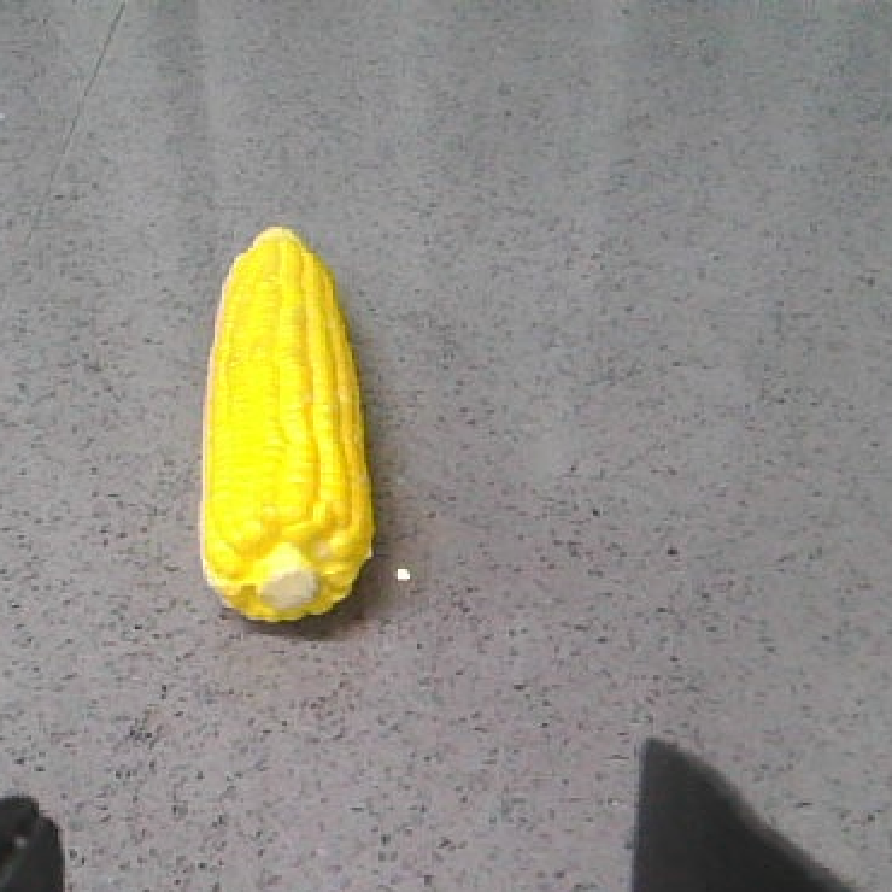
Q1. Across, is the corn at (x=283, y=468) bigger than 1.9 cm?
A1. Yes.

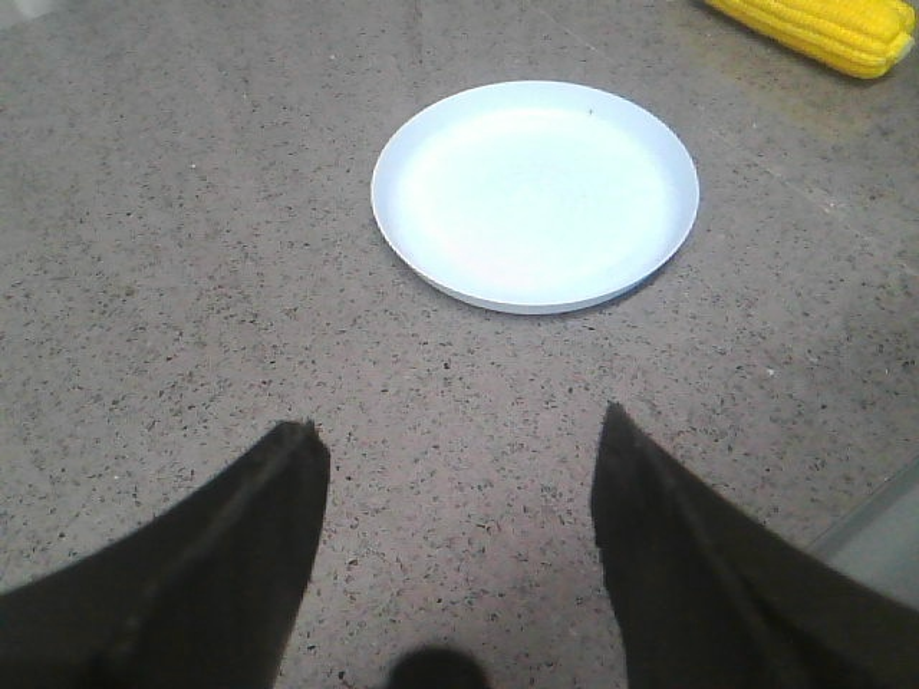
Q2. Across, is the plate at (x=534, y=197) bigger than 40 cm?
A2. No.

